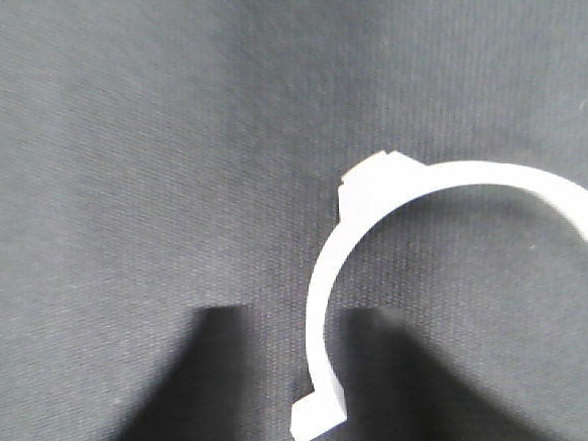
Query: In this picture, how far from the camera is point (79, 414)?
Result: 20.8 cm, roughly.
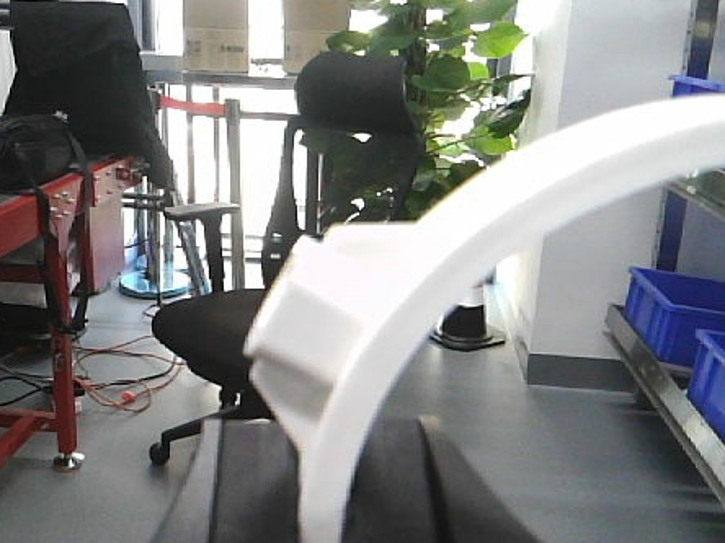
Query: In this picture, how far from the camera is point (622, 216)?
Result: 240.2 cm, roughly.
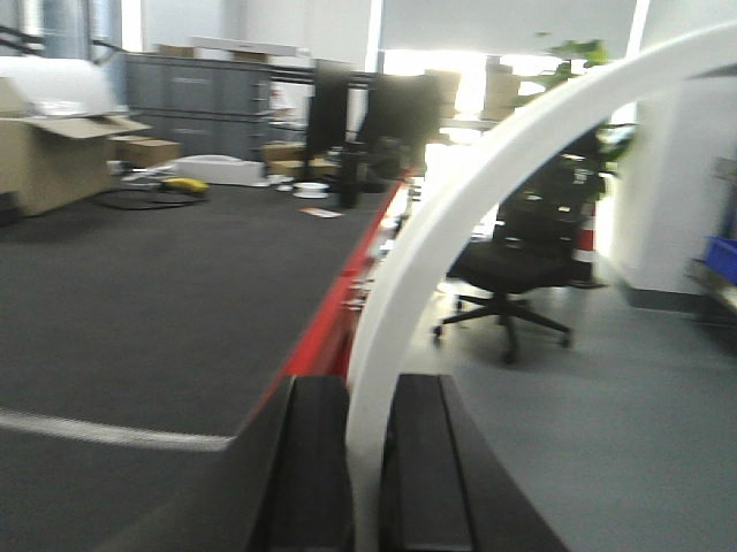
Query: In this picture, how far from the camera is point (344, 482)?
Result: 8.4 cm, roughly.
